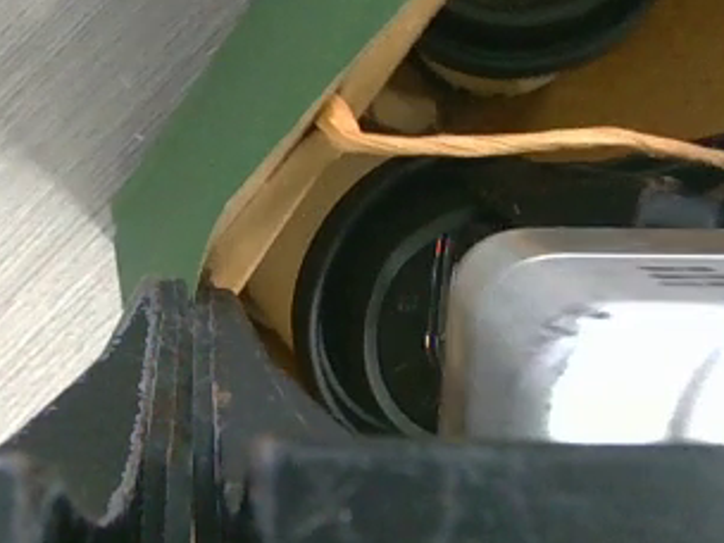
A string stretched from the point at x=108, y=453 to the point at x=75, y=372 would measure 0.33 m.
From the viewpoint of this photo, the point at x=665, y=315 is 0.07 m away.
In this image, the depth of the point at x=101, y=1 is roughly 0.35 m.
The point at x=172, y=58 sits 0.36 m from the camera.
